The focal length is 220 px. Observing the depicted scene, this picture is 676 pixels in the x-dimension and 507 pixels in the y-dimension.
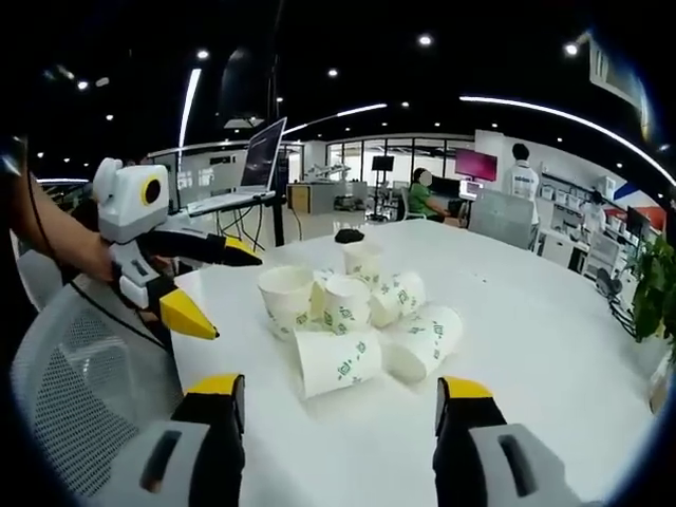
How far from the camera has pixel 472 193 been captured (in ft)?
8.078

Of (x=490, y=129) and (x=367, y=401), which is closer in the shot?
(x=367, y=401)

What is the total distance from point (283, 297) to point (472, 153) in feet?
10.297

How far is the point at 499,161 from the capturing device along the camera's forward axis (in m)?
3.360

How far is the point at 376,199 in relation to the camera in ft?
15.540

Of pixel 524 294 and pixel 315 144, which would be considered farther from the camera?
pixel 315 144

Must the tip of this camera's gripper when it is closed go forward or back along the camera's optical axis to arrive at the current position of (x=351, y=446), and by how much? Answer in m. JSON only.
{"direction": "forward", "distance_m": 0.028}

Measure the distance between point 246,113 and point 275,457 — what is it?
521.4 cm

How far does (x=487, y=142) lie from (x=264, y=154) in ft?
16.697

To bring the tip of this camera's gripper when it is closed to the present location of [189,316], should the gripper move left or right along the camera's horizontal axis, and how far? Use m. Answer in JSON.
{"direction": "left", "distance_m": 0.097}

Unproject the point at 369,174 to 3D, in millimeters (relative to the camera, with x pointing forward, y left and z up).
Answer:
(5136, -752, 2443)

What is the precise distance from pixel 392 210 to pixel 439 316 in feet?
16.002

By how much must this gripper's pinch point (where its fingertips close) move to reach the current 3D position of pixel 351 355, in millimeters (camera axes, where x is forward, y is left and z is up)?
(72, 0, -22)

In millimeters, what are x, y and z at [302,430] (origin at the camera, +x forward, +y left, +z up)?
(170, 34, -149)

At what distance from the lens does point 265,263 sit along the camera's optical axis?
533 mm

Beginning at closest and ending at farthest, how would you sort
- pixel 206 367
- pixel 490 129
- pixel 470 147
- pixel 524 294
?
pixel 206 367
pixel 524 294
pixel 490 129
pixel 470 147

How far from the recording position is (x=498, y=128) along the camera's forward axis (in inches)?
121.22

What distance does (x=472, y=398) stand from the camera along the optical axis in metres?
0.073

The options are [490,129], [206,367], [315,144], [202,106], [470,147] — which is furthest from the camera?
[315,144]

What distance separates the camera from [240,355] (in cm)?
25.5

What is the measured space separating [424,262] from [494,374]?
38.4 centimetres

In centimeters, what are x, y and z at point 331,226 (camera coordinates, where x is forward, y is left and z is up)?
(401.0, 14.3, 84.4)

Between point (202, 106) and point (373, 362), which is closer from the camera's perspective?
point (373, 362)

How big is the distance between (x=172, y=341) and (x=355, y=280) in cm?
28.8

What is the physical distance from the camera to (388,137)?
4.802 m

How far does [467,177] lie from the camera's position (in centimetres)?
247.9

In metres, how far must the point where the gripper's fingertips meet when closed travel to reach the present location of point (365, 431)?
0.105
